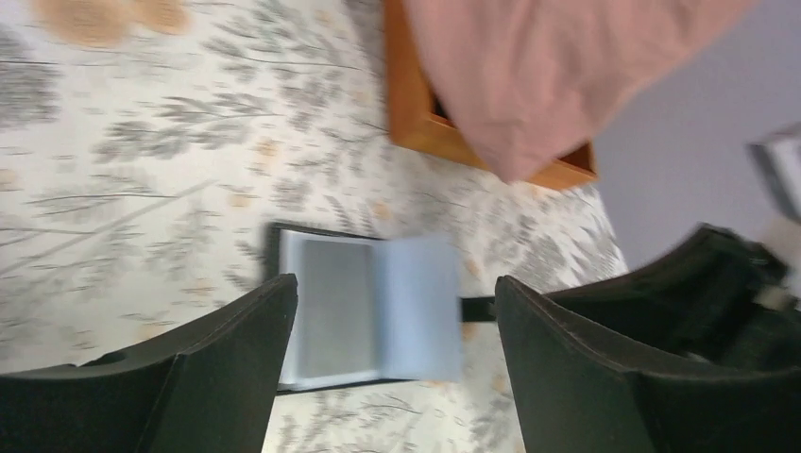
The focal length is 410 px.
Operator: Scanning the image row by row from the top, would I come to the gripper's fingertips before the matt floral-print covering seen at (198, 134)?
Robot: no
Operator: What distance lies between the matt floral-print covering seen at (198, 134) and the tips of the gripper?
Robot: 173 millimetres
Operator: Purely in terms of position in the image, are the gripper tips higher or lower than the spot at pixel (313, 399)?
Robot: higher
